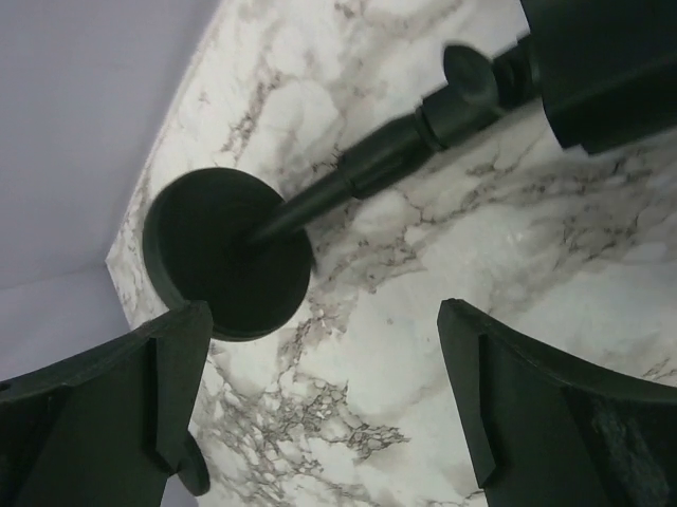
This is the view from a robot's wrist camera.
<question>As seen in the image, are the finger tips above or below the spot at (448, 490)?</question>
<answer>above</answer>
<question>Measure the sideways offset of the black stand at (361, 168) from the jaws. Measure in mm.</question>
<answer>15 mm right</answer>
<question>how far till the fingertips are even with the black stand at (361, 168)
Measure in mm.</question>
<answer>59 mm</answer>
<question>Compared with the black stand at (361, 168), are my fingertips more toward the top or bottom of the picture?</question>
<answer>bottom</answer>
